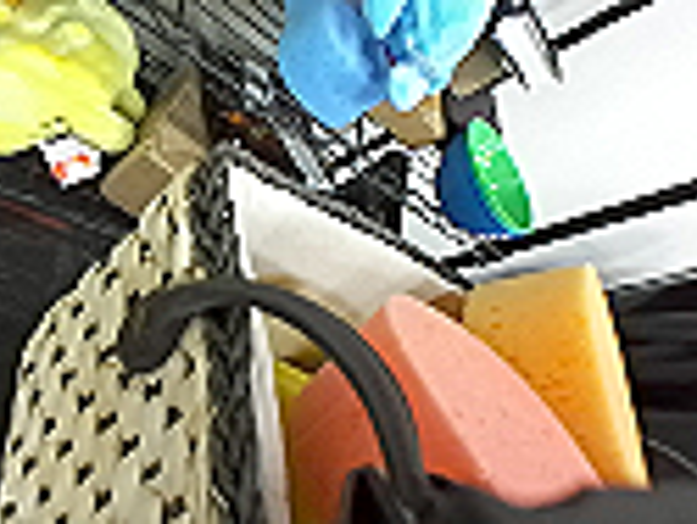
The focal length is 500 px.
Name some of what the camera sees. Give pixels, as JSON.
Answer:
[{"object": "basket", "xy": [97, 409]}, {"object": "pink sponge", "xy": [448, 409]}]

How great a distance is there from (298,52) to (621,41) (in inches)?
30.35

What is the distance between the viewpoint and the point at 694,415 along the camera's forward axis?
1217 millimetres

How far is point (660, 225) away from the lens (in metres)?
1.507

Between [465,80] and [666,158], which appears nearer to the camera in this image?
[465,80]

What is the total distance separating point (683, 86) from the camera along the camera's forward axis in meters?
1.058

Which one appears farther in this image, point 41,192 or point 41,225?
point 41,225

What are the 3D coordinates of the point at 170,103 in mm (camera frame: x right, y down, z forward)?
(-256, -228, 699)

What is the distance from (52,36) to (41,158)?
184 millimetres

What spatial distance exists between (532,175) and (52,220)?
1.094 m

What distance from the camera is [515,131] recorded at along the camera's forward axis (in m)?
1.180

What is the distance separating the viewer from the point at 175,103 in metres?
0.697

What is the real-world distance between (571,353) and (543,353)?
1.6 cm

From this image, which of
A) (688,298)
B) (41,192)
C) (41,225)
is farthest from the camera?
(688,298)

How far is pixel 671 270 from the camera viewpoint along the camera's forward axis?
1738 millimetres

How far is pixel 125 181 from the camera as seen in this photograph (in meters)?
0.683

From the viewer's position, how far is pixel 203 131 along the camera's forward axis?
73.0 cm

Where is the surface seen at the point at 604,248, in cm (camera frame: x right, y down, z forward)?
(78.2, -4.1, 162.9)
